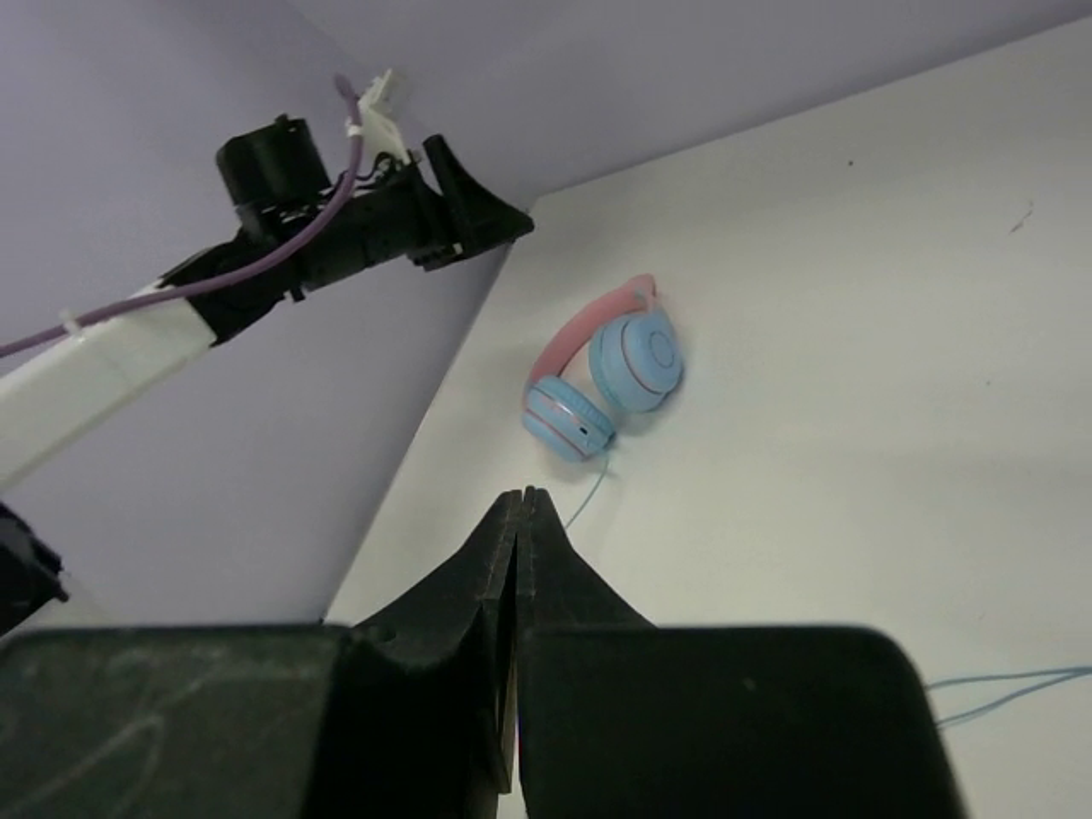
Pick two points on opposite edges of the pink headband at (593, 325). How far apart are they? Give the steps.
True size ~ 16.4 cm
Opposite edges: (530, 369), (655, 282)
Size in the image = sqrt((655 - 530)**2 + (369 - 282)**2) = 152 px
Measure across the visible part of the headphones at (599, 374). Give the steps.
True size ~ 15.5 cm
Opposite edges: (529, 431), (668, 319)
Size in the image = sqrt((668 - 529)**2 + (431 - 319)**2) = 179 px
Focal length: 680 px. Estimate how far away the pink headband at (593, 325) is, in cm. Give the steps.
Distance from the camera = focal length * true size / size in the image = 680 * 16.4 / 152 = 73.4 cm
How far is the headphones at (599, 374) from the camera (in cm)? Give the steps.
Distance from the camera = focal length * true size / size in the image = 680 * 15.5 / 179 = 58.9 cm
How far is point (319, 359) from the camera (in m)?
0.869
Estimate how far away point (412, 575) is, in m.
0.732
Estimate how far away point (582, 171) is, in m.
0.933
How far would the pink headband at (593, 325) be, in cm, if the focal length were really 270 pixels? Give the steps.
Distance from the camera = focal length * true size / size in the image = 270 * 16.4 / 152 = 29.1 cm
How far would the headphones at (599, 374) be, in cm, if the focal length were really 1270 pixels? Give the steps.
Distance from the camera = focal length * true size / size in the image = 1270 * 15.5 / 179 = 110.0 cm
